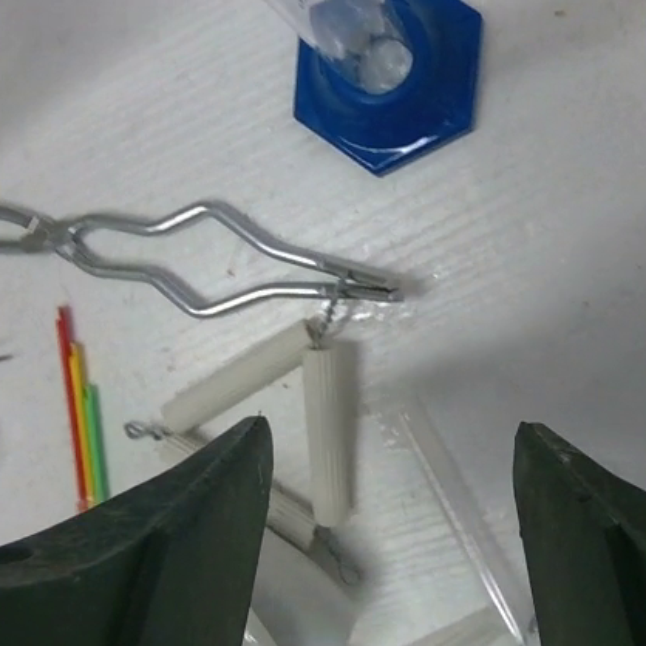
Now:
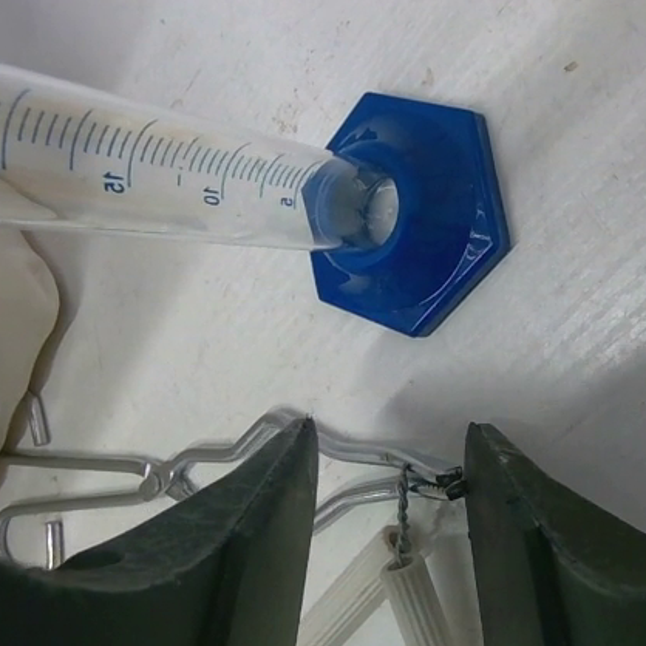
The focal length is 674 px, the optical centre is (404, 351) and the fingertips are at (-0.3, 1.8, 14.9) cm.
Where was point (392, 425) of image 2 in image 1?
[327, 239]
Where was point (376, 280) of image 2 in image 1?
[361, 117]
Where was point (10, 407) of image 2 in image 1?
out of view
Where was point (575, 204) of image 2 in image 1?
[530, 116]
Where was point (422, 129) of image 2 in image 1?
[442, 10]
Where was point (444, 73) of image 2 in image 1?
out of view
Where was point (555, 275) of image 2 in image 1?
[498, 162]
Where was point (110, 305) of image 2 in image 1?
[17, 41]
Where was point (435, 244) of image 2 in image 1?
[422, 108]
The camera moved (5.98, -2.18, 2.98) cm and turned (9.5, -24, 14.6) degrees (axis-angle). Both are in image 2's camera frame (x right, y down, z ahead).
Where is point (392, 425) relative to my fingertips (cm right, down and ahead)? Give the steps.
Match in image 1: (327, 239)
Lens distortion: small
With the camera's turn undone = (327, 239) rotated by (-9.5, 24, -14.6) degrees = (600, 337)
Disparity in x = 600 − 392 = 208 px
Pixels from centre = 600 − 404 = 196 px
Depth = (focal length × move right − pixels from centre × move ahead) ÷ disparity = (674 × 5.98 − 196 × 2.98) ÷ 208 = (4030.52 − 584.08) ÷ 208 = 3446.44 ÷ 208 = 16.6 cm
Right of the camera = (x − centre x) × depth ÷ focal length = (392 − 404) × 16.6 ÷ 674 = -0.3 cm
Down from the camera = (y − centre y) × depth ÷ focal length = (425 − 351) × 16.6 ÷ 674 = 1.8 cm
From the fingertips = (right, down, depth) − fingertips = (-0.3, 1.8, 16.6) − (-0.3, 1.8, 14.9) = (0.0, 0.0, 1.7) cm
Between the fingers? maybe
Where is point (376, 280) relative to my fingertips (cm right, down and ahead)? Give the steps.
Match in image 1: (361, 117)
Lens distortion: small
With the camera's turn undone = (361, 117) rotated by (-9.5, 24, -14.6) degrees = (601, 211)
Disparity in x = 601 − 376 = 225 px
Pixels from centre = 601 − 404 = 197 px
Depth = (focal length × move right − pixels from centre × move ahead) ÷ disparity = (674 × 5.98 − 197 × 2.98) ÷ 225 = (4030.52 − 587.06) ÷ 225 = 3443.46 ÷ 225 = 15.3 cm
Right of the camera = (x − centre x) × depth ÷ focal length = (376 − 404) × 15.3 ÷ 674 = -0.6 cm
Down from the camera = (y − centre y) × depth ÷ focal length = (280 − 351) × 15.3 ÷ 674 = -1.6 cm
From the fingertips = (right, down, depth) − fingertips = (-0.6, -1.6, 15.3) − (-0.3, 1.8, 14.9) = (-0.3, -3.4, 0.4) cm
Between the fingers? no
